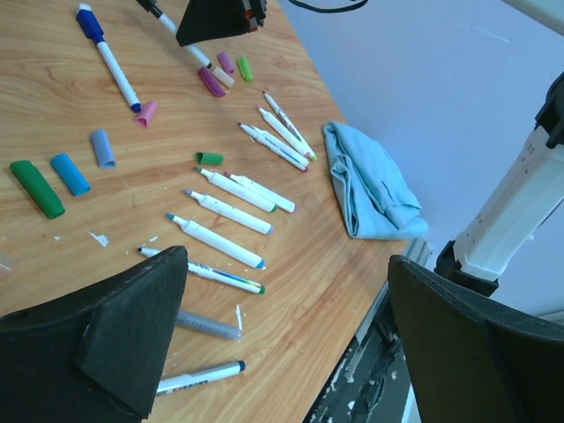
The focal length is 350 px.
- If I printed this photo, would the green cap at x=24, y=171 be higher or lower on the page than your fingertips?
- Higher.
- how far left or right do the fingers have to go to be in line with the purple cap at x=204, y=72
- Left by 11.0 cm.
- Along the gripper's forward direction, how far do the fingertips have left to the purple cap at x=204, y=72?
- 32.6 cm.
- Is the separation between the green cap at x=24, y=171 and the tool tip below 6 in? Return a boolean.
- False
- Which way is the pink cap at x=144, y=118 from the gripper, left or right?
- Left.
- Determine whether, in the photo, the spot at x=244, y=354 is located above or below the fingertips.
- Below.
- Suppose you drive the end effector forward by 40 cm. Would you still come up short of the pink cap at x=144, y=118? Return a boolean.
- False
